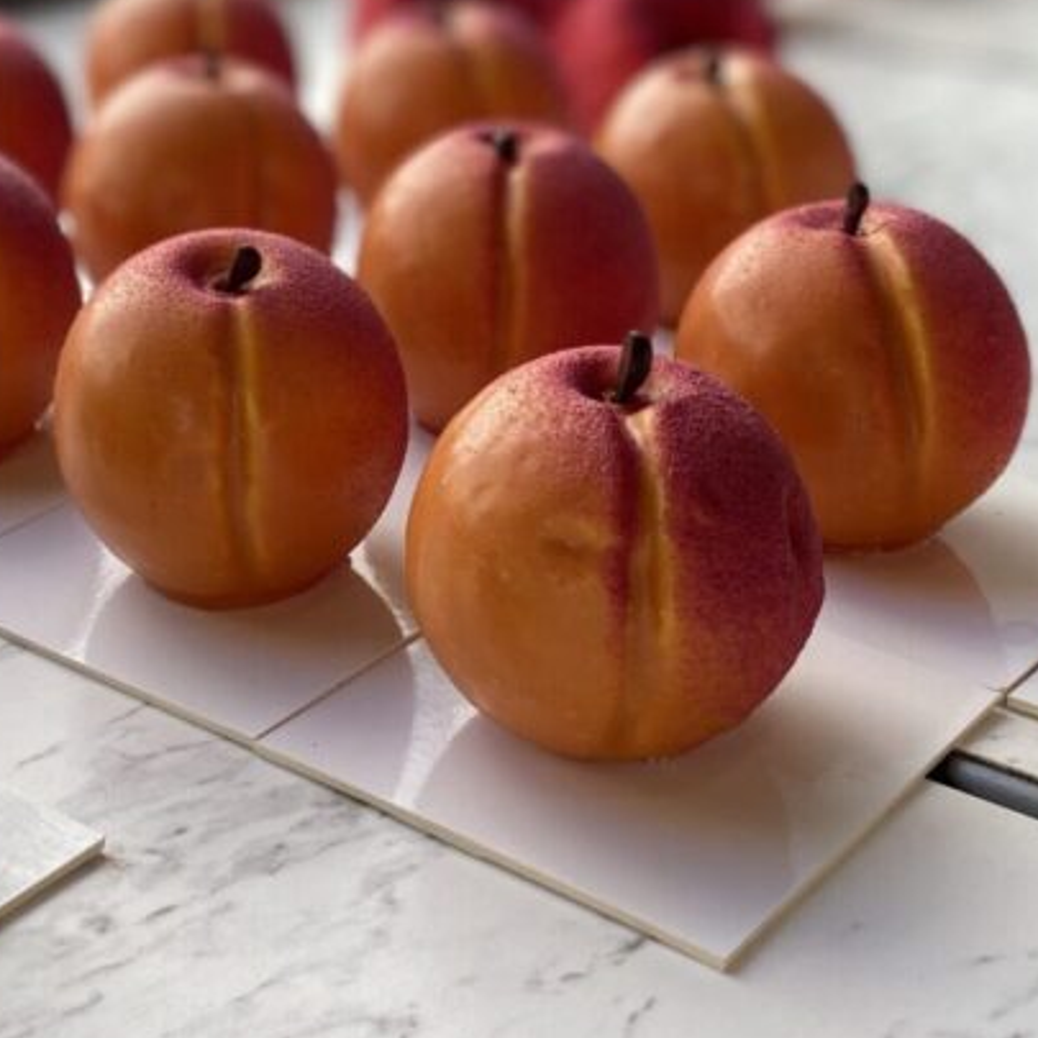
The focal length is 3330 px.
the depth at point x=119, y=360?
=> 49.2 centimeters
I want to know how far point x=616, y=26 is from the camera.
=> 74.0 centimeters
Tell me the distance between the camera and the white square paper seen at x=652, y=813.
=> 45.6 centimeters
